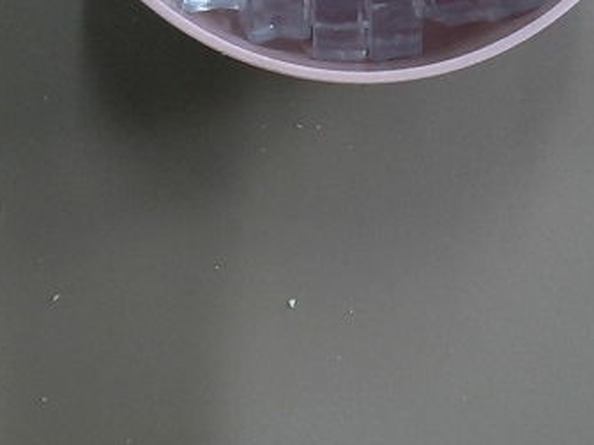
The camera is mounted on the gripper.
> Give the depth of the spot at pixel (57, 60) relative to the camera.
35.0 cm
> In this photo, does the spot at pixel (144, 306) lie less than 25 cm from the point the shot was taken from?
No
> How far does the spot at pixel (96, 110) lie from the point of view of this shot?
35.0 cm
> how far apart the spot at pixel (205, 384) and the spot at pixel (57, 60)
14.9 cm
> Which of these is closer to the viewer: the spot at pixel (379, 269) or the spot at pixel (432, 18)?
The spot at pixel (432, 18)
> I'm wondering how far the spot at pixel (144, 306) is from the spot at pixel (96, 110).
8.5 cm
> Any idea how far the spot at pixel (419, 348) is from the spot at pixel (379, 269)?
3.9 cm
